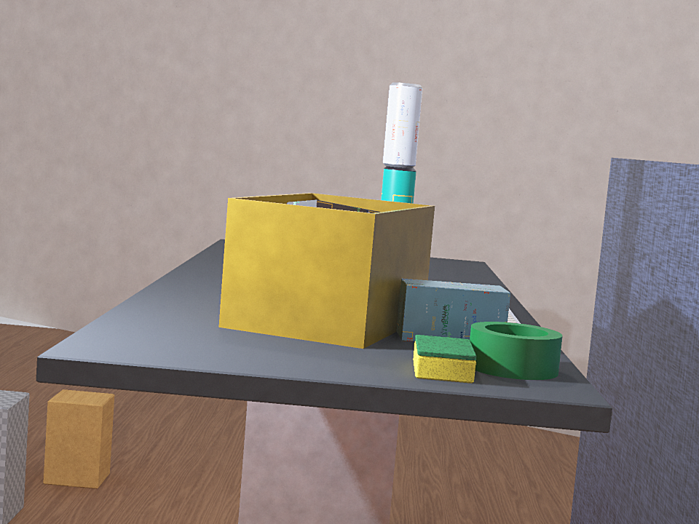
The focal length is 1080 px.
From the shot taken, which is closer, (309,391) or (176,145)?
(309,391)

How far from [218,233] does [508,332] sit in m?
4.20

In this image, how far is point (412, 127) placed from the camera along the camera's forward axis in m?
1.73

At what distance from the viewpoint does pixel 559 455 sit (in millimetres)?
4325

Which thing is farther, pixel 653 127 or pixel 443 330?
pixel 653 127

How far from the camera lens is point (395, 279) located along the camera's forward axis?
1461 millimetres

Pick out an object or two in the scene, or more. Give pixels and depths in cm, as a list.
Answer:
- sponge (444,359): 120.8 cm

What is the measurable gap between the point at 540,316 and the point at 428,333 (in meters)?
3.33

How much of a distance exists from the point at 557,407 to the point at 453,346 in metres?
0.15

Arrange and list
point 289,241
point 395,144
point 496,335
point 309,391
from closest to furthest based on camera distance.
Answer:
point 309,391 < point 496,335 < point 289,241 < point 395,144

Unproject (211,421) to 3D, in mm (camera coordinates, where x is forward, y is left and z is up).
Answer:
(4391, 560, -645)

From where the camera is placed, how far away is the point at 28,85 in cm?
598.7

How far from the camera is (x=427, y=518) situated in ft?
11.37

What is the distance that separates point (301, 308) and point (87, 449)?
90.03 inches

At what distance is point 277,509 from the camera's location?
289.4 centimetres

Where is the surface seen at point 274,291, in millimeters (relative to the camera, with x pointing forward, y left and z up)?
(1389, 96, -38)

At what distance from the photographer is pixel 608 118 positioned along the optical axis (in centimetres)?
448.8

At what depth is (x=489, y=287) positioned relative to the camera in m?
1.47
